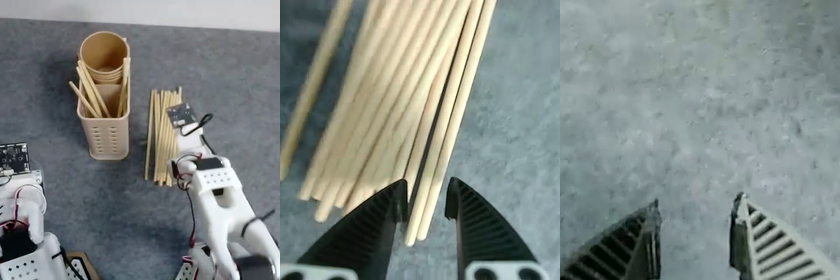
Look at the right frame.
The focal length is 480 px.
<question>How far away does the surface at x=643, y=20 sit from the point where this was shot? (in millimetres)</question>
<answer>263 millimetres</answer>
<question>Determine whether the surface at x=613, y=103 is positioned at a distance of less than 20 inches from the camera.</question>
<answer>yep</answer>
